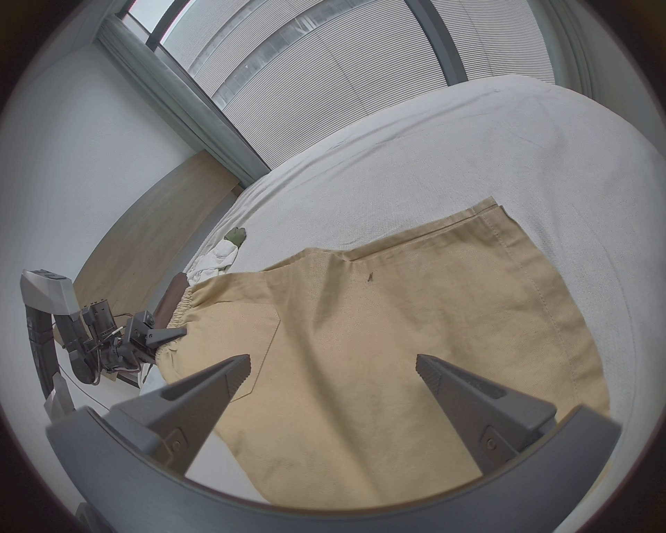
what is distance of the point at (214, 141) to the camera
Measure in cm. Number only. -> 94.2
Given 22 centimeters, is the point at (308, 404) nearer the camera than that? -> yes
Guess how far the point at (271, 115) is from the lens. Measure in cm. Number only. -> 93.0
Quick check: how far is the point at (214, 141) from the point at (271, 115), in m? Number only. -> 0.431
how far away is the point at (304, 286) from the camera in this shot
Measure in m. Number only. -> 0.173
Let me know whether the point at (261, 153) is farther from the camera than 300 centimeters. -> no
